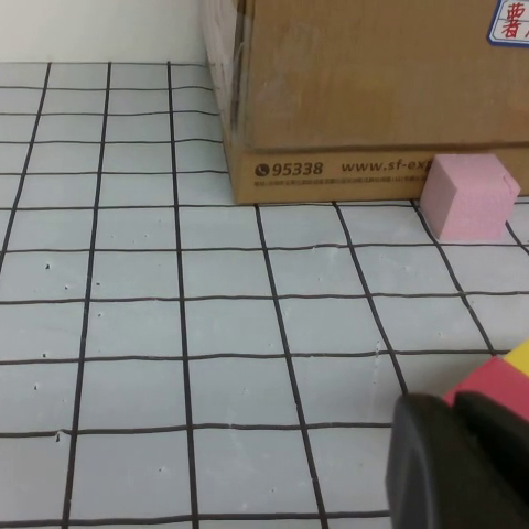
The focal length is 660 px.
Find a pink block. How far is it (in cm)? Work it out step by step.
Pixel: (470, 193)
Opposite edges: (421, 197), (516, 197)
Size in the image = 516 − 421 = 95 px
Real size ≈ 5.4 cm
Depth = focal length × real size / size in the image = 660 × 5.4 / 95 = 37.5 cm
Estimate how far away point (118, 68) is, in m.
0.58
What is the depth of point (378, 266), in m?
0.38
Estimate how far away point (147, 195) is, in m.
0.43
